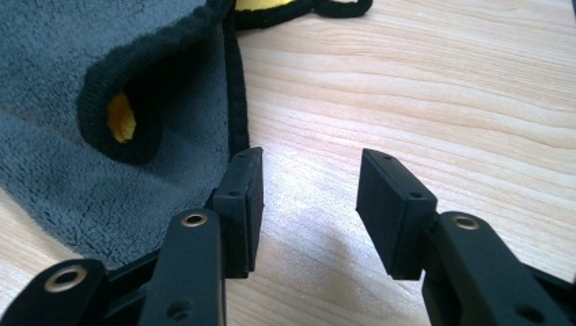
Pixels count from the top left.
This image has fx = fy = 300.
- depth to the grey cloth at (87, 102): 8 centimetres
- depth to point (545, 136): 15 centimetres
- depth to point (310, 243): 12 centimetres
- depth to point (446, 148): 14 centimetres
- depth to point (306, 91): 16 centimetres
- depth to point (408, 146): 15 centimetres
